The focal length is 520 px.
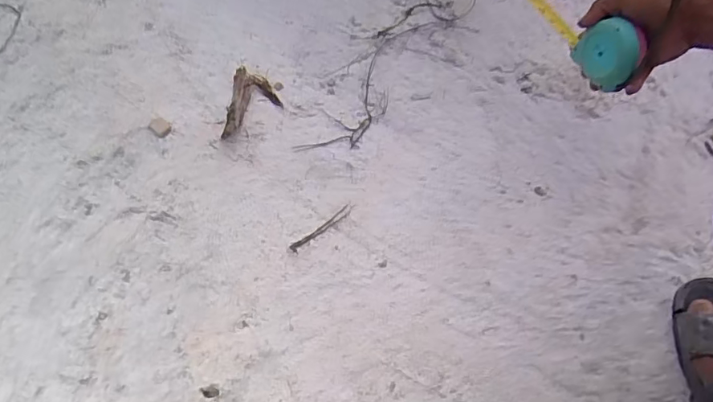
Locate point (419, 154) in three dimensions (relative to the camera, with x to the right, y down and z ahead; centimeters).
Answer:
(9.5, -6.9, 78.3)

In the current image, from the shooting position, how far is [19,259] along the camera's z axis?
71.6cm

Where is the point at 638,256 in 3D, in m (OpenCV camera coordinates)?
(0.375, 0.074, 0.693)

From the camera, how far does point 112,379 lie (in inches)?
25.05

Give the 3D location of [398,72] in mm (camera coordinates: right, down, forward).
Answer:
(69, -211, 860)

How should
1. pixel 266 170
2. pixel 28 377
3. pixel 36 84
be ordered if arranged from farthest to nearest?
pixel 36 84
pixel 266 170
pixel 28 377

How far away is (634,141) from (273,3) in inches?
25.44

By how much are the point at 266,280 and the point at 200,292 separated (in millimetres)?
88

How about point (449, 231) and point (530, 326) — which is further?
point (449, 231)

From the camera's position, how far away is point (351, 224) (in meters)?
0.725

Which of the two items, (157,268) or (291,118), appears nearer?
(157,268)

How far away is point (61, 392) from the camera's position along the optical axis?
626 mm

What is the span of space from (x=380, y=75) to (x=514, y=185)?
28.2 cm

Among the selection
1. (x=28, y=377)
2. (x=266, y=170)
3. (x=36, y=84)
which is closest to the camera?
(x=28, y=377)

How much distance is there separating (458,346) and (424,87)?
0.416 meters

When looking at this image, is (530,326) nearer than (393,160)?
Yes

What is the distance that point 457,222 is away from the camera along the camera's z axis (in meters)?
0.727

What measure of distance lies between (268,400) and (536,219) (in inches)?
16.66

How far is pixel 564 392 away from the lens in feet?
2.011

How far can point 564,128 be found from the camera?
797 millimetres

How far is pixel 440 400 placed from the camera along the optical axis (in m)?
0.608

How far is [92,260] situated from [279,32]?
1.548 ft

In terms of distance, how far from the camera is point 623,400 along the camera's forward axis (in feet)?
2.014
